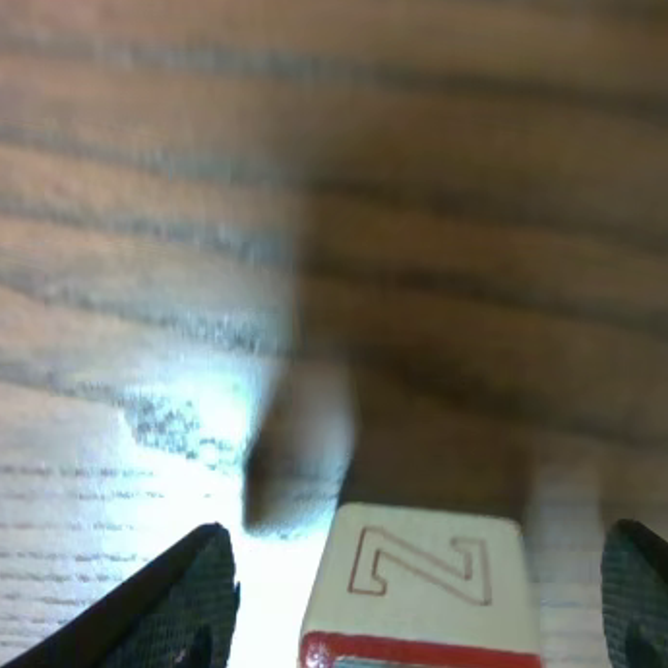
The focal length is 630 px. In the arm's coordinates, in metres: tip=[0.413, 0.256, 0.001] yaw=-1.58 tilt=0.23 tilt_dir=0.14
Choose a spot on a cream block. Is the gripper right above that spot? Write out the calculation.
Cream block: at (421, 595)
Where the gripper would land: (409, 570)
Error right in the picture: about 0.002 m
Error up in the picture: about 0.004 m
Picture right, in the arm's axes = (cos(yaw), sin(yaw)) = (cos(-1.58), sin(-1.58)) = (-0.009, -1.000)
Picture up, in the arm's axes = (-sin(yaw), cos(yaw)) = (1.000, -0.009)
Move = error right * picture right + error up * picture up = 0.002 * (-0.009, -1.000) + 0.004 * (1.000, -0.009) = (0.004, -0.002) m
Goal = tip + move = (0.413, 0.256) + (0.004, -0.002) = (0.417, 0.254) m
Length of the move = sqrt(0.004^2 + (-0.002)^2) = 0.004 m
Lined up (within 0.02 m)? 0.004 < 0.02, so yes
